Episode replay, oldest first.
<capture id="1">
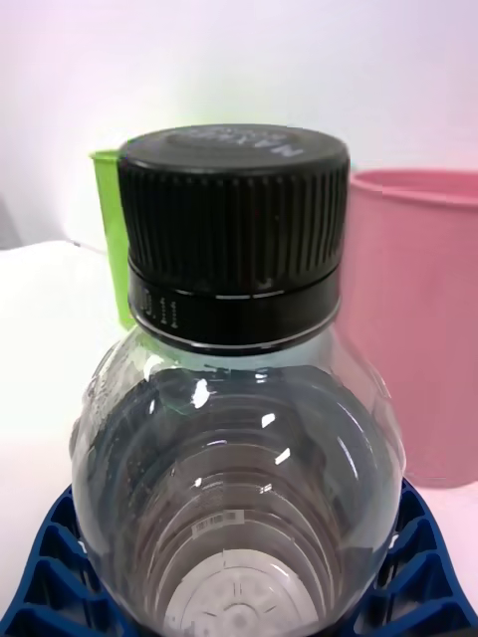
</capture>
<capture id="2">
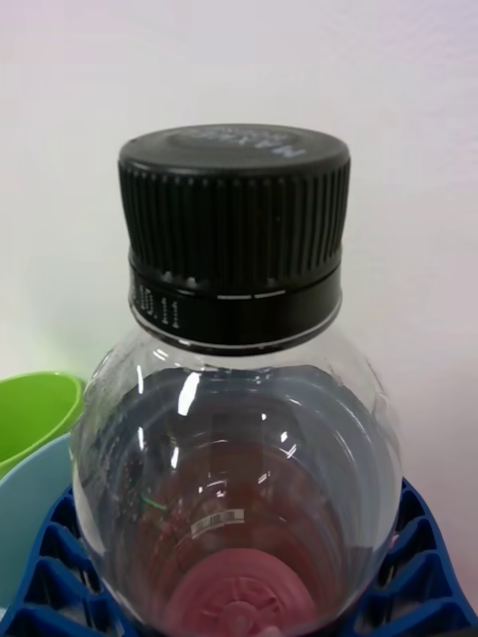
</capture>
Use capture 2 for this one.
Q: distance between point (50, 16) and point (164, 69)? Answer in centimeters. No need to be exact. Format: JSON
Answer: {"result_cm": 8}
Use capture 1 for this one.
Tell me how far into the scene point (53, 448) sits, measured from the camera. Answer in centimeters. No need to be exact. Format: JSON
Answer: {"result_cm": 34}
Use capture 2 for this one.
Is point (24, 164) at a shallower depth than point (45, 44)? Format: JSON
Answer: {"result": false}
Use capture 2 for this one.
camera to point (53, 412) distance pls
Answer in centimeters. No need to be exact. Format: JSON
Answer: {"result_cm": 46}
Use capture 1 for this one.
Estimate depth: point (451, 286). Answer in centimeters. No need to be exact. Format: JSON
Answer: {"result_cm": 23}
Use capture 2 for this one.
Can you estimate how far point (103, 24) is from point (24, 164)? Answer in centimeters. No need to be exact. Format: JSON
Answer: {"result_cm": 14}
